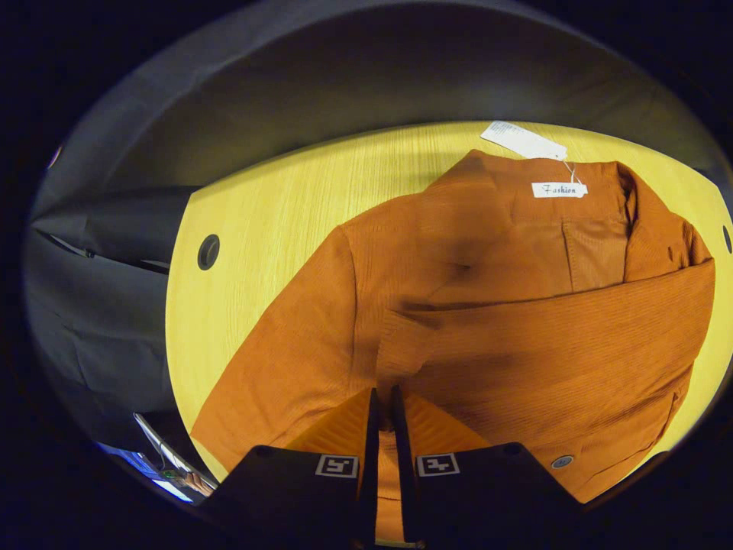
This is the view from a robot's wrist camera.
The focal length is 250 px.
Give me the depth of the worktop at (263, 229).
Answer:
0.260m
What depth would a depth sensor at the camera report for the spot at pixel (564, 176)?
Answer:
0.151m
Need depth of the spot at pixel (184, 310) from the camera.
Answer:
0.299m
Depth check: is the spot at pixel (449, 152) in front of the spot at pixel (421, 324) from the camera's point of view? (yes/no)
Answer:
no
What's the distance to the spot at pixel (534, 304) from the camera position?
Answer:
0.145m
how far away is the spot at pixel (445, 423) from the camera in this shot
Answer:
0.089m
Give me the depth of the spot at pixel (301, 231).
Answer:
0.239m
Estimate, in the real 3D scene, the distance from the spot at pixel (445, 423) to the worktop at (263, 229).
Answer:
0.267m
